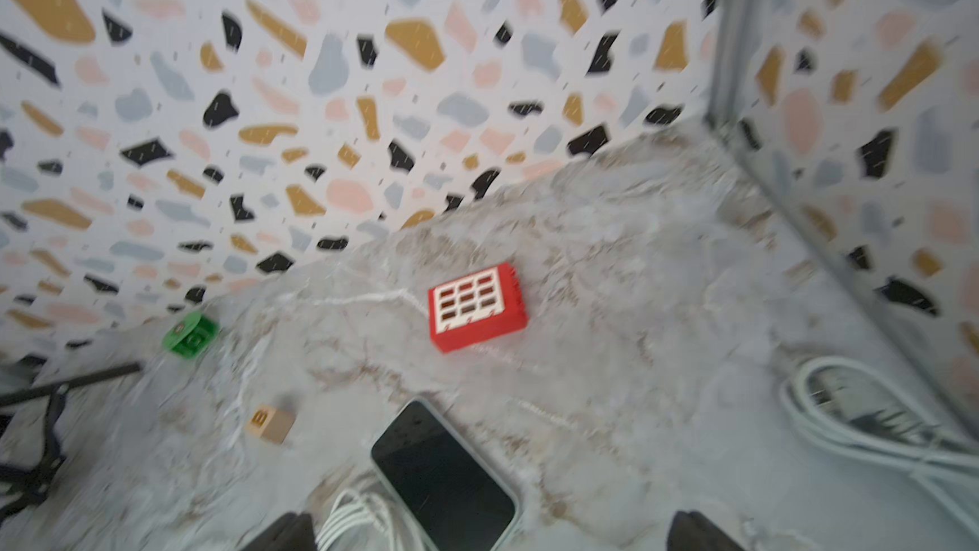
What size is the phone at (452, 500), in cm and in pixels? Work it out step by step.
Real span: about 14.7 cm
Edges: (386, 428), (496, 547)
Span in the image = sqrt((496 - 386)^2 + (547 - 428)^2) = 162 px
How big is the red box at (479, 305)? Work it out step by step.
Real span: about 9.9 cm
Edges: (430, 322), (520, 293)
Span in the image = sqrt((520 - 430)^2 + (322 - 293)^2) = 95 px
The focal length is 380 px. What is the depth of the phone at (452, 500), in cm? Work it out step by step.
Distance from the camera = focal length * real span / span in the image = 380 * 14.7 / 162 = 34.5 cm
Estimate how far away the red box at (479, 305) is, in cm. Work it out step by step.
Distance from the camera = focal length * real span / span in the image = 380 * 9.9 / 95 = 39.6 cm
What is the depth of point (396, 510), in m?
0.340
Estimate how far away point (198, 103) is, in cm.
41.7
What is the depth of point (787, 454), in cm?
27.8
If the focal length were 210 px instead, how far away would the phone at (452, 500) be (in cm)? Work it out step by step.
Distance from the camera = focal length * real span / span in the image = 210 * 14.7 / 162 = 19.1 cm
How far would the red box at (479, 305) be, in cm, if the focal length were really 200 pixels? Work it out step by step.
Distance from the camera = focal length * real span / span in the image = 200 * 9.9 / 95 = 20.8 cm
